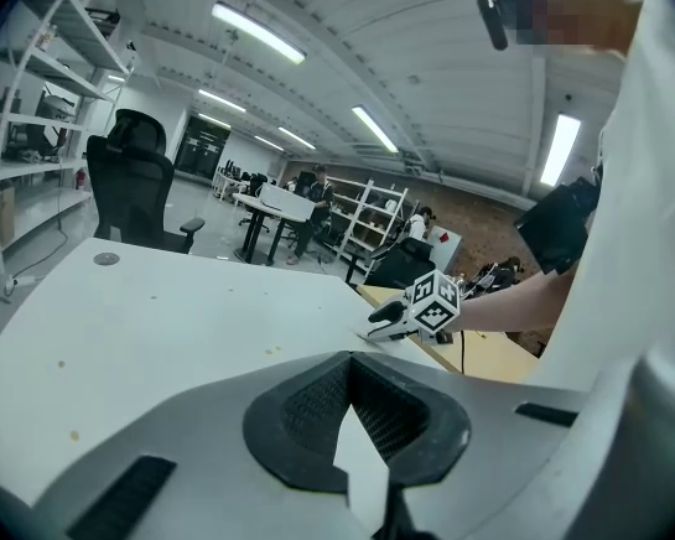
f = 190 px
the spot at 422,133 or the spot at 494,145 nearer to camera
The spot at 494,145

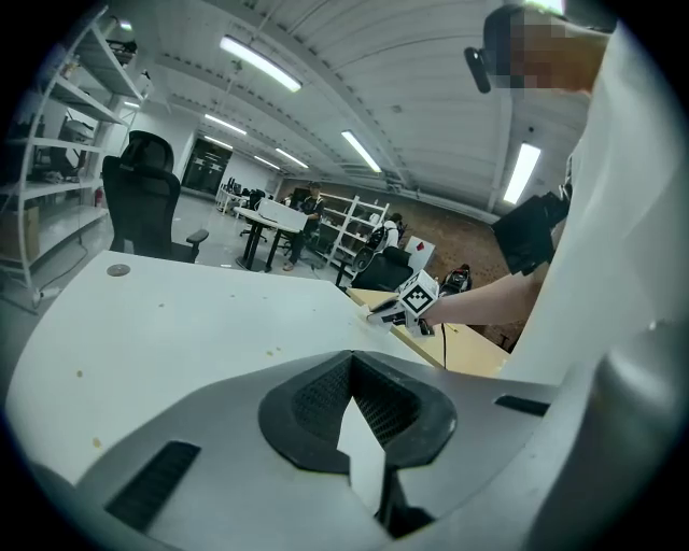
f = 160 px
the spot at 460,145 or the spot at 325,302 nearer to camera
The spot at 325,302

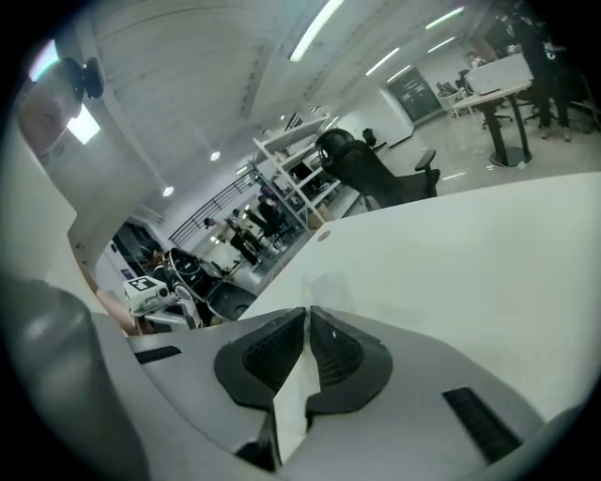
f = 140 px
the spot at 254,125 or the spot at 392,264 nearer to camera
The spot at 392,264

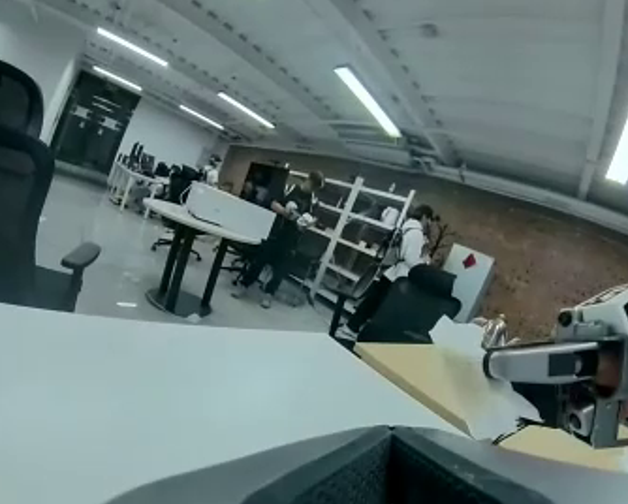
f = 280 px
the spot at 309,162 or the spot at 316,322 nearer to camera
The spot at 316,322

